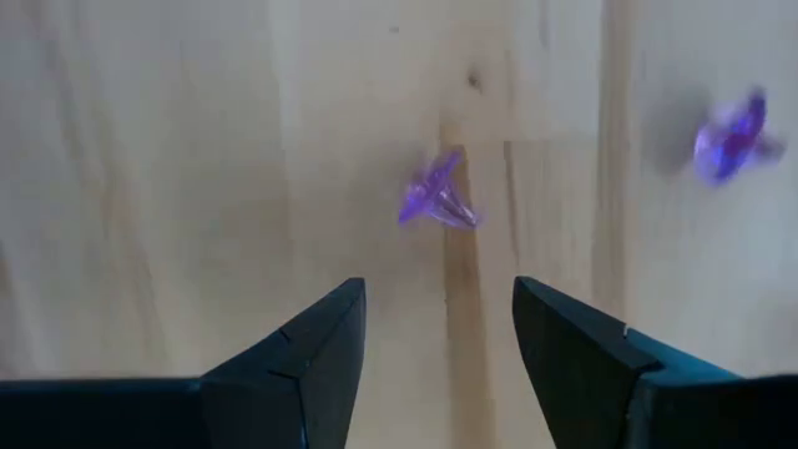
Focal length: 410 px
Prompt: Which direction, left or right from the camera's perspective, does the tiny purple trinket near (430, 197) travel if someone pushes it directly away from the small purple trinket near (736, 145)?
Response: Left

Prompt: If you sort the small purple trinket near (736, 145) and the tiny purple trinket near (430, 197) by x ascending, which is at index 0, the tiny purple trinket near (430, 197) or the small purple trinket near (736, 145)?
Response: The tiny purple trinket

